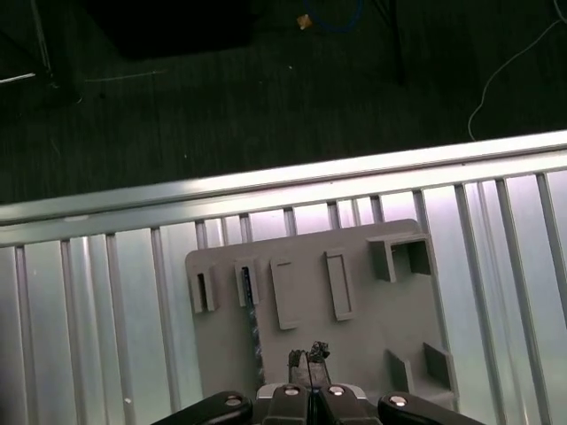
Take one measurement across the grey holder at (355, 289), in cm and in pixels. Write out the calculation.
Actual span: about 21.5 cm
Opposite edges: (197, 346), (440, 311)
Span in the image = sqrt((440 - 197)^2 + (346 - 311)^2) = 246 px
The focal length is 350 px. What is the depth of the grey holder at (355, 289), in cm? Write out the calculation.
Distance = focal length * actual span / span in the image = 350 * 21.5 / 246 = 30.6 cm
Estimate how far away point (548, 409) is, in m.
0.308
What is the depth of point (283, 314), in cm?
28.9
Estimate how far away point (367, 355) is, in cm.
30.0
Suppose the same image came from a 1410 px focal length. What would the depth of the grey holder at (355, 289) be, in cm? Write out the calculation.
Distance = focal length * actual span / span in the image = 1410 * 21.5 / 246 = 123.2 cm
